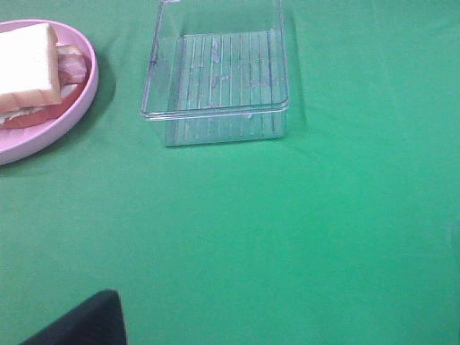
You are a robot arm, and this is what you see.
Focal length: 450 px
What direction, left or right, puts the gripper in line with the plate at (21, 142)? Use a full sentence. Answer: To reach the plate at (21, 142), the hand has to go left.
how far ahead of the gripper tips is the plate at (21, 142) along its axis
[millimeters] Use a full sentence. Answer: The fingertips would draw level with the plate at (21, 142) after a forward move of 300 mm.
